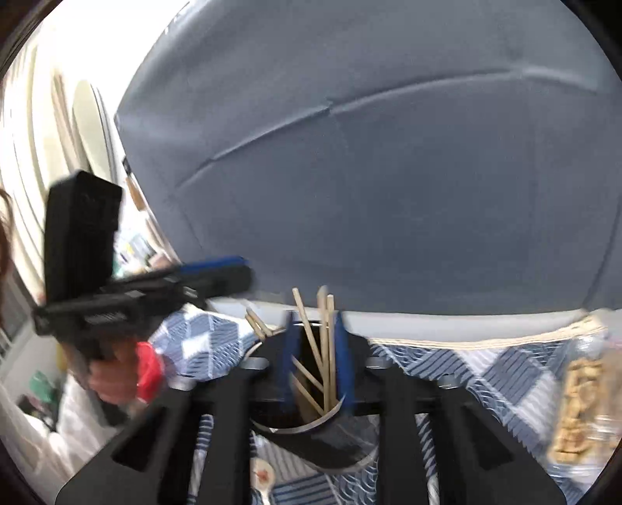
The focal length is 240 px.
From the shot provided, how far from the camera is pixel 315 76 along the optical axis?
20.0 cm

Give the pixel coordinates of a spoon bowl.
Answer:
(261, 476)

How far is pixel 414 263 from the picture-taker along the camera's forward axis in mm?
284

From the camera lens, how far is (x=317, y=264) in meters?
0.365

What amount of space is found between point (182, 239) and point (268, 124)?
1.340 feet

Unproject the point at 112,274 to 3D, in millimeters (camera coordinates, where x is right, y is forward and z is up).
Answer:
(-164, 148, -13)

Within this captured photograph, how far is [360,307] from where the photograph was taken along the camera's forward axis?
379 mm

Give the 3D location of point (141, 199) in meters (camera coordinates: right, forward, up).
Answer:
(-0.480, 0.545, 0.167)

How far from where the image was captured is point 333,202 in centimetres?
28.6

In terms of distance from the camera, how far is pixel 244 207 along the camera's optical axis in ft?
1.196

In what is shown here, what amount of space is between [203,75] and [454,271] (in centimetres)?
44.1

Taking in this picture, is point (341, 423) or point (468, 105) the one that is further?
point (468, 105)

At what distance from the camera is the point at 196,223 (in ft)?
1.516

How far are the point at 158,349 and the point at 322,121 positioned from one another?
610 mm

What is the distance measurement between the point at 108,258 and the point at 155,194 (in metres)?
0.446

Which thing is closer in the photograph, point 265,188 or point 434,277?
point 434,277

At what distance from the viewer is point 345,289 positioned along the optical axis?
371mm

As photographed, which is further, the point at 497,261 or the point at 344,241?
the point at 344,241
